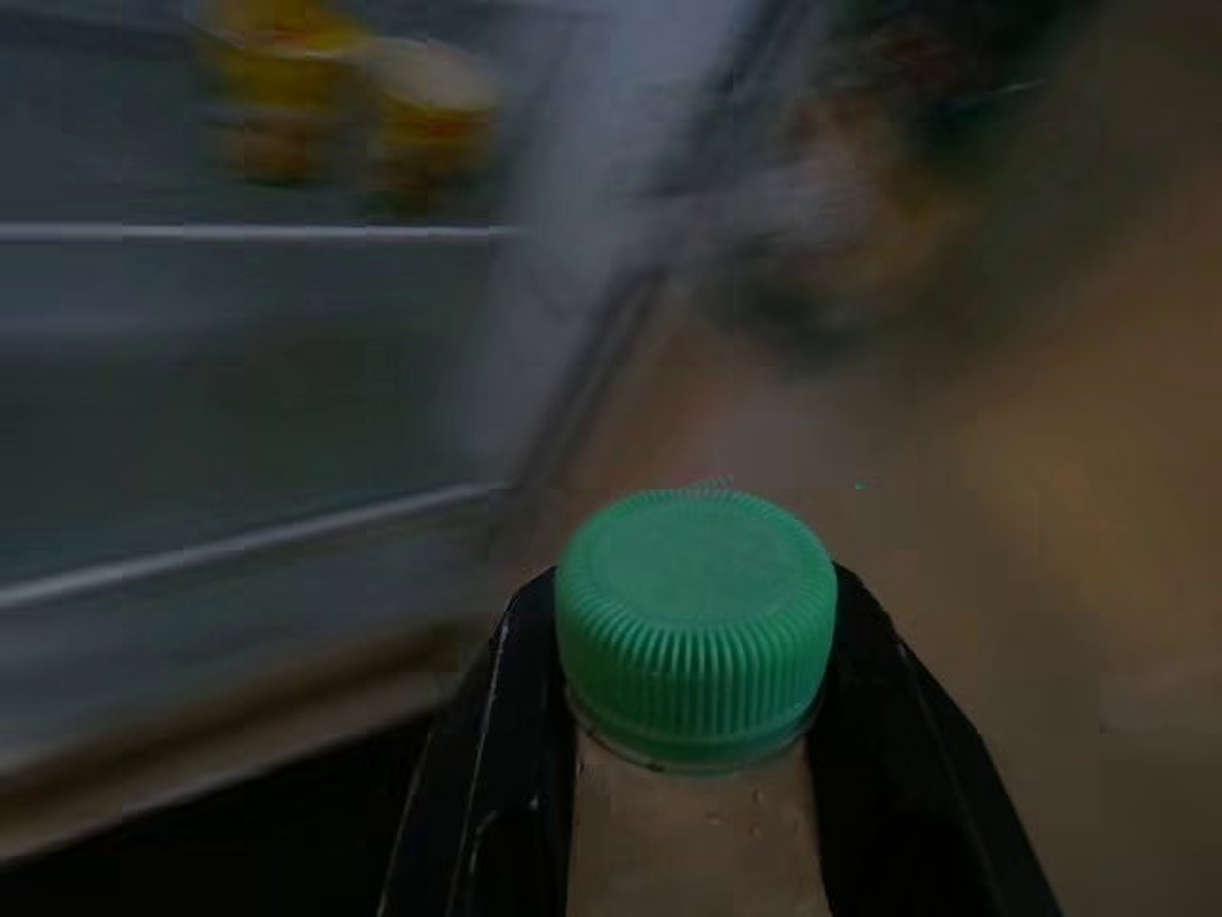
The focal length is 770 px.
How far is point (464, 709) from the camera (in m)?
0.076
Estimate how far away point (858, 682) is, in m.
0.077
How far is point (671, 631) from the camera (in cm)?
7.1
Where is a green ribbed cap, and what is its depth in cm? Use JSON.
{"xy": [694, 593], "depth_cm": 7.5}
